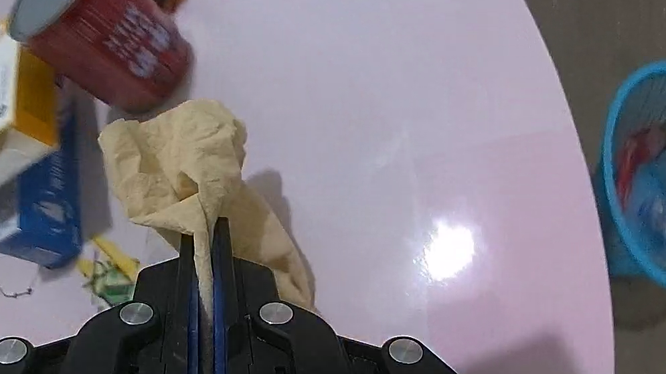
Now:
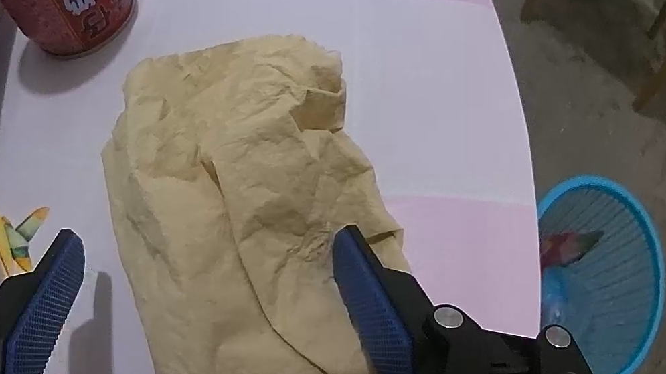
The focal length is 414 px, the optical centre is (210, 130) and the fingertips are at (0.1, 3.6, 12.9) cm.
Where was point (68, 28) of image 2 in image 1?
[143, 90]
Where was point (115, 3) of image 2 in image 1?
[173, 55]
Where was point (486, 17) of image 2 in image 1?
out of view
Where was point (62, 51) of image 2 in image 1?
[143, 108]
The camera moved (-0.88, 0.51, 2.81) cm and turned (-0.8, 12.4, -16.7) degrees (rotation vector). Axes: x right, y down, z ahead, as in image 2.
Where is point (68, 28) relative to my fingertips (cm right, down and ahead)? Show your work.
In image 1: (143, 90)
Lens distortion: too large to triangulate
Depth ≈ 17.2 cm
Right of the camera ≈ -6.3 cm
Down from the camera ≈ -4.5 cm
From the fingertips = (right, down, depth) - fingertips = (-6.3, -4.5, 17.2) - (0.1, 3.6, 12.9) = (-6.4, -8.1, 4.3) cm
Between the fingers? no
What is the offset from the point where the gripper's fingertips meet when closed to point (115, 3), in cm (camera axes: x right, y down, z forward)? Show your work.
In image 1: (173, 55)
Lens distortion: too large to triangulate
Depth ≈ 17.9 cm
Right of the camera ≈ -4.3 cm
Down from the camera ≈ -5.8 cm
From the fingertips = (right, down, depth) - fingertips = (-4.3, -5.8, 17.9) - (0.1, 3.6, 12.9) = (-4.4, -9.4, 5.0) cm
Between the fingers? no
